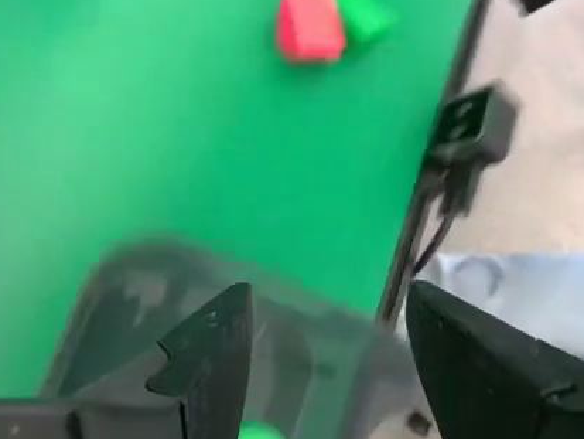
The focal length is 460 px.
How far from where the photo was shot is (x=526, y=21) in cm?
170.8

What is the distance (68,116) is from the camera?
0.222 metres

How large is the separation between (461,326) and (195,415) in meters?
0.047

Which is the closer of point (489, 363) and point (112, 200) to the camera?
point (489, 363)

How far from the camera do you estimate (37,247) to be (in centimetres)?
20.9

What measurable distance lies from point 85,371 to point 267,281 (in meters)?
0.101

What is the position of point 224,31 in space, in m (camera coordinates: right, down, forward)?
(-0.039, -0.107, 0.263)

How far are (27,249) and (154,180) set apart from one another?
0.067m

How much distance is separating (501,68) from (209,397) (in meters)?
1.809

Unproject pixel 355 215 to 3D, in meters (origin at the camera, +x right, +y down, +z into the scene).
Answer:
(0.039, -0.002, 0.286)

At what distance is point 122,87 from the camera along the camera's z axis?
0.235 m

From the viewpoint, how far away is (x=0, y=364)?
19.7 centimetres

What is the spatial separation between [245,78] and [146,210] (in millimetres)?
96

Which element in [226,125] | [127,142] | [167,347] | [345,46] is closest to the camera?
[167,347]

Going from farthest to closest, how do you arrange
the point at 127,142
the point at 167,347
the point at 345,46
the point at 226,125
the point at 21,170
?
the point at 345,46 → the point at 226,125 → the point at 127,142 → the point at 21,170 → the point at 167,347

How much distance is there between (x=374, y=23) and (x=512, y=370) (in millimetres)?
252

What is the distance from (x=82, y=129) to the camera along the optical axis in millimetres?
224

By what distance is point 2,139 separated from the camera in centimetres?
20.8

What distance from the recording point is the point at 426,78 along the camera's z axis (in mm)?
324

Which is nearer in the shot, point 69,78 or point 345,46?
point 69,78

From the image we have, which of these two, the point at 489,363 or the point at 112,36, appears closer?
the point at 489,363

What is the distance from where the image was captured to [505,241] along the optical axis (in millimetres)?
1535

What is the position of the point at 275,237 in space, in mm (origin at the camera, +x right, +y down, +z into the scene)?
(-10, 10, 261)
